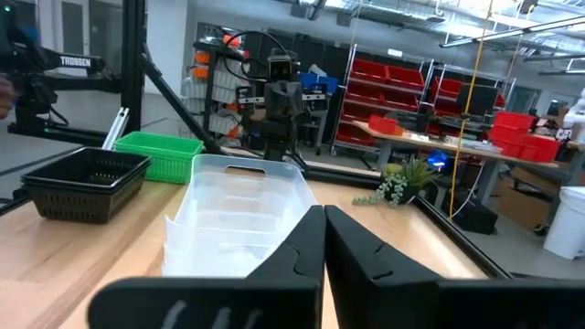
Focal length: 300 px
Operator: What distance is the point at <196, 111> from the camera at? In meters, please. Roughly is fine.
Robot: about 2.6 meters
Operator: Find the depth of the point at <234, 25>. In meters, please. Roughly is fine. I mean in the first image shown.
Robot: about 4.2 meters
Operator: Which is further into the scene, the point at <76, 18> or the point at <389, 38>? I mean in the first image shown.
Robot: the point at <389, 38>
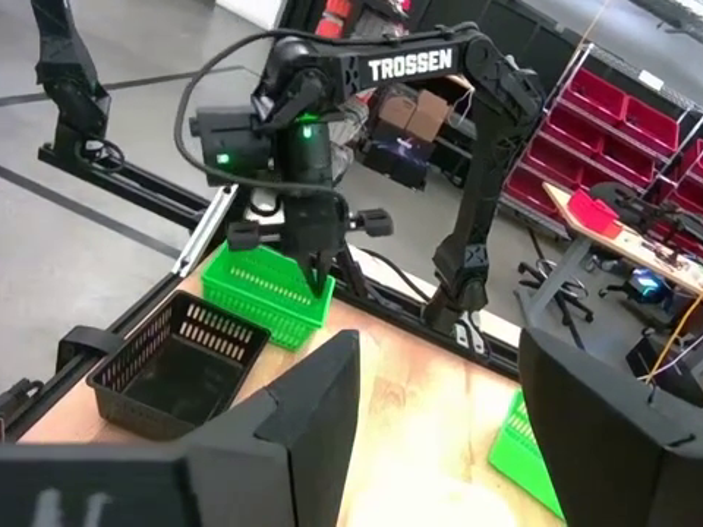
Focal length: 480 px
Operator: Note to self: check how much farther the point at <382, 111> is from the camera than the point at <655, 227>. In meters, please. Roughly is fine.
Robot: about 0.5 meters
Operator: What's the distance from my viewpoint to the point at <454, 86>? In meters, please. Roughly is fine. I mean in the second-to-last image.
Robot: about 4.2 meters
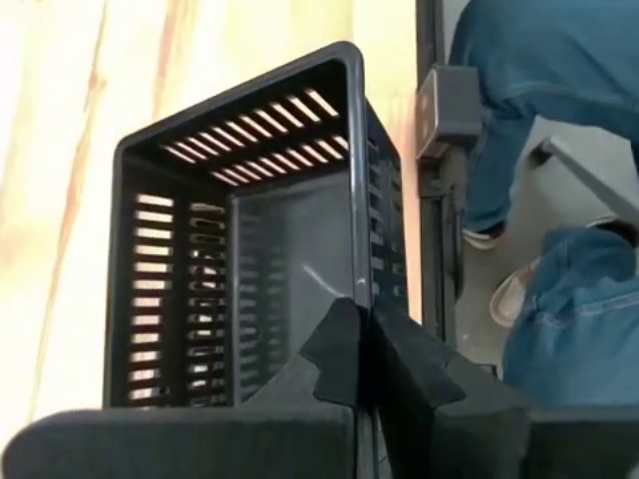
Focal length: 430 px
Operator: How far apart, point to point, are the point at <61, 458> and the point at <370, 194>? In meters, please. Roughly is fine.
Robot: about 0.1 meters
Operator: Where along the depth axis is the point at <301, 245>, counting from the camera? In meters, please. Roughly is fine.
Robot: about 0.2 meters
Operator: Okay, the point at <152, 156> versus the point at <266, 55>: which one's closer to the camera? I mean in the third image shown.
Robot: the point at <152, 156>
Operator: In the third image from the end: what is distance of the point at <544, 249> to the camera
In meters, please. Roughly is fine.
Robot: about 2.5 meters
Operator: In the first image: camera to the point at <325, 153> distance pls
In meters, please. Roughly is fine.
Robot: about 4.2 meters
